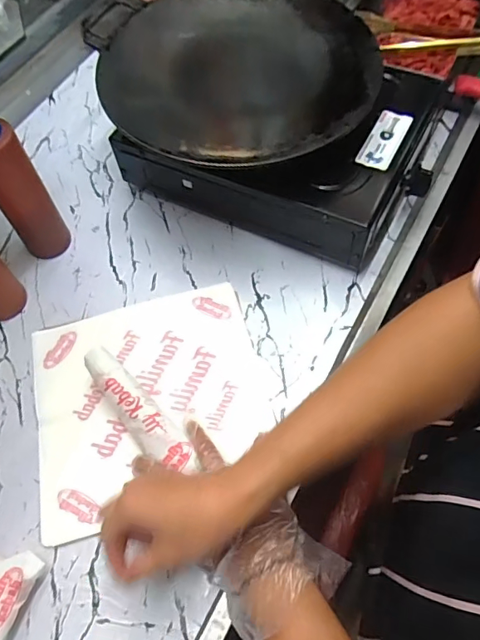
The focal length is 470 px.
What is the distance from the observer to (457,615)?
0.31 m

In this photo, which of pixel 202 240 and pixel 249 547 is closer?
pixel 249 547

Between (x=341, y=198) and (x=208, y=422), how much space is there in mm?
294

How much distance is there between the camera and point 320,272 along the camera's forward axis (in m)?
0.60

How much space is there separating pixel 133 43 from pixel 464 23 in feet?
1.59

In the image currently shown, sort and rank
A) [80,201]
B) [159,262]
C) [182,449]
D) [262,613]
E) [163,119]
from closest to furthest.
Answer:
1. [262,613]
2. [182,449]
3. [163,119]
4. [159,262]
5. [80,201]

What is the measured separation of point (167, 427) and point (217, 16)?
0.52 meters

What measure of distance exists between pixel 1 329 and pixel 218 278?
27.7cm

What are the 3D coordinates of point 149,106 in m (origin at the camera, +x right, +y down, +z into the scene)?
(-0.105, -0.245, 0.566)

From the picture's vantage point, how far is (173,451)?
0.47 m

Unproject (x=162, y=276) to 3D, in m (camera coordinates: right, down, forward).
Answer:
(-0.100, -0.055, 0.612)

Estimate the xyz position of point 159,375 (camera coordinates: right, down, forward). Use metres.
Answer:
(-0.093, 0.065, 0.539)

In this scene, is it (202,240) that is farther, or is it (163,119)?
(202,240)

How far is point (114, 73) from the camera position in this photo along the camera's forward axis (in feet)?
1.92

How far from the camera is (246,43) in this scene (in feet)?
2.00

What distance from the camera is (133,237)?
2.125 feet

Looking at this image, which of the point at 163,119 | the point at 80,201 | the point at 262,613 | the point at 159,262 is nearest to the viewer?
the point at 262,613

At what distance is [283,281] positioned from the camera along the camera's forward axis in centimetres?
60.0

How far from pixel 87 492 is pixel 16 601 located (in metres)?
0.11

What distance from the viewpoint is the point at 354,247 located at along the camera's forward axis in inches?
22.00

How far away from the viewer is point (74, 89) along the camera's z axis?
0.82 metres

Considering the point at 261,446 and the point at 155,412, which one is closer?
the point at 261,446
